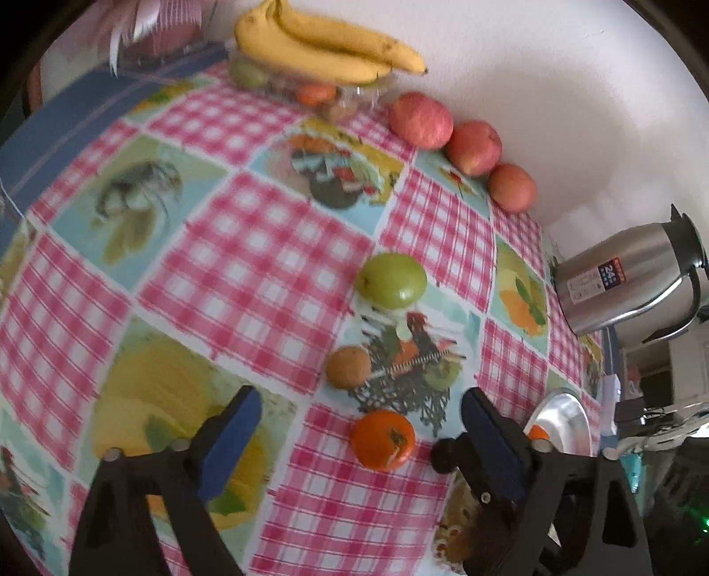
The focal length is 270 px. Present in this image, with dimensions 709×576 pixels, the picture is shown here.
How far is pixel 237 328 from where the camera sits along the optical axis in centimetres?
14.7

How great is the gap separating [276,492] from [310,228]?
0.176m

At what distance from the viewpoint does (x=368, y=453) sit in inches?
5.25

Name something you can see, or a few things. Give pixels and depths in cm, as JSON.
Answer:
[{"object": "table", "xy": [248, 275], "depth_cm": 16.0}, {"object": "orange", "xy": [383, 440], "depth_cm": 13.3}, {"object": "green apple", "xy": [391, 279], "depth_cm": 16.4}, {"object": "small brown fruit", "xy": [349, 367], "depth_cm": 14.8}]

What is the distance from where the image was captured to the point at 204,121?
0.173 metres

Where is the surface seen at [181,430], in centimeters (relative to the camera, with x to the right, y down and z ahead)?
(-9.8, 6.5, 11.6)

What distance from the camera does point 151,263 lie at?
132mm

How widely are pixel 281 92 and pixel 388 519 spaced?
0.406 m

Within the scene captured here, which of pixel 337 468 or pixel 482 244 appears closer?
pixel 337 468

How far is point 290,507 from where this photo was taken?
0.413 ft

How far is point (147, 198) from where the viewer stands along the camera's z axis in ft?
0.459

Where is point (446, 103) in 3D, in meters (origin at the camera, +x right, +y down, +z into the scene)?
(0.120, -0.288, 0.279)

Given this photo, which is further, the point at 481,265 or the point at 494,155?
the point at 494,155

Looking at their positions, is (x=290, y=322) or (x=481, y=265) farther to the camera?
(x=481, y=265)

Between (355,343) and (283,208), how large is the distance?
0.360 feet

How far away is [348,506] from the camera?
13.9 cm

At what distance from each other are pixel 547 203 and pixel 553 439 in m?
0.360

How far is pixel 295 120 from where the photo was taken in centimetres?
21.7
